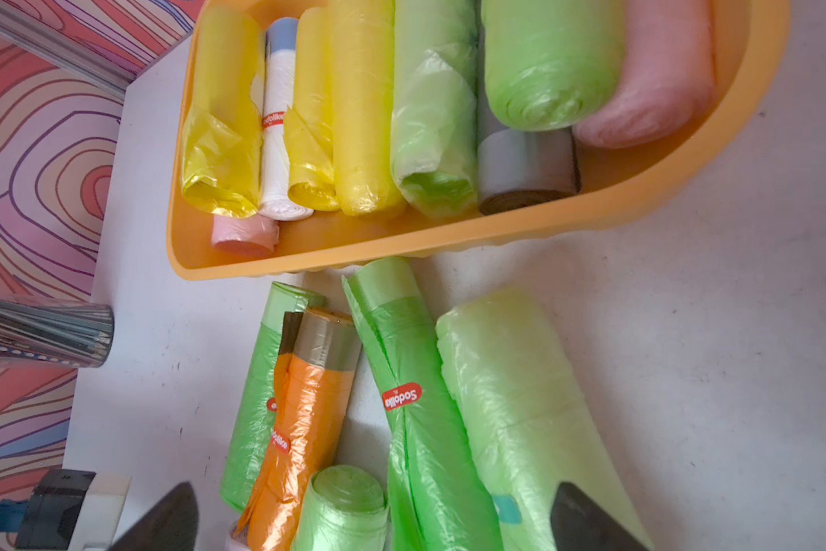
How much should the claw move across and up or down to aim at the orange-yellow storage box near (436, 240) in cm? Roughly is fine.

To face the orange-yellow storage box near (436, 240) head-on, the hand should translate 3 cm to the right and 3 cm up.

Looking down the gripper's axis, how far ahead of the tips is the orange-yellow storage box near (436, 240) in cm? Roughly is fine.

The gripper's remaining advance to be level with the orange-yellow storage box near (436, 240) is 9 cm.

